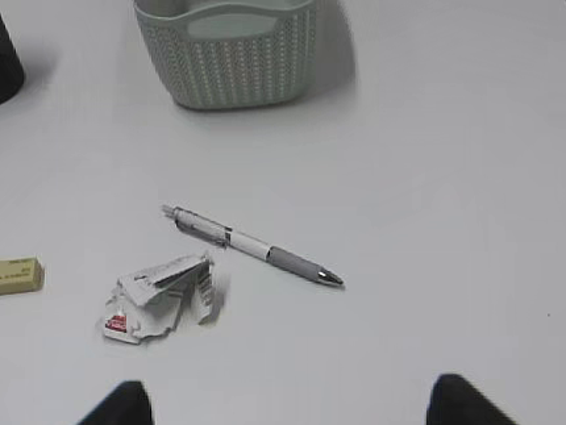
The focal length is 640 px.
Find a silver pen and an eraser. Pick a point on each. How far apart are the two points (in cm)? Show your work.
Silver pen: pixel (194, 224), depth ~ 45.3 cm
Eraser: pixel (19, 275), depth ~ 42.7 cm
Difference across the image ~ 11.6 cm
Depth difference = 45.3 - 42.7 = 2.6 cm
Total distance = sqrt(difference across the image**2 + depth difference**2) = sqrt(11.6**2 + 2.6**2) = 11.9 cm
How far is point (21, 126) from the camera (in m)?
0.539
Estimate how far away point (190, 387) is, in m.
0.382
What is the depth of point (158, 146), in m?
0.516
